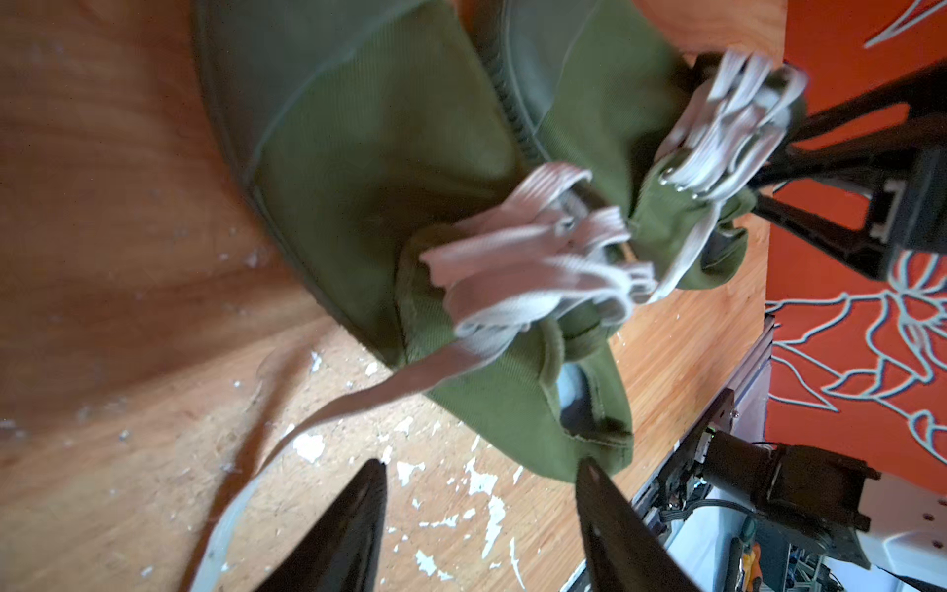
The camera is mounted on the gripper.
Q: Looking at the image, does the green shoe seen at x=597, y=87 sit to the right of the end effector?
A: yes
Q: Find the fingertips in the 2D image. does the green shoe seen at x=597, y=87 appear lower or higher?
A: The green shoe seen at x=597, y=87 is higher in the 2D image.
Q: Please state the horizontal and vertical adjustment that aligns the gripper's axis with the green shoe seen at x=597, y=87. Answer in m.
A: Move the gripper 0.056 meters right and 0.096 meters up.
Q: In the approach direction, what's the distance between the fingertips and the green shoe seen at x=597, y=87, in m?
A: Around 0.120 meters forward.
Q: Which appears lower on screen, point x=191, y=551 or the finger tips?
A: In the photo, point x=191, y=551 appears lower than the finger tips.
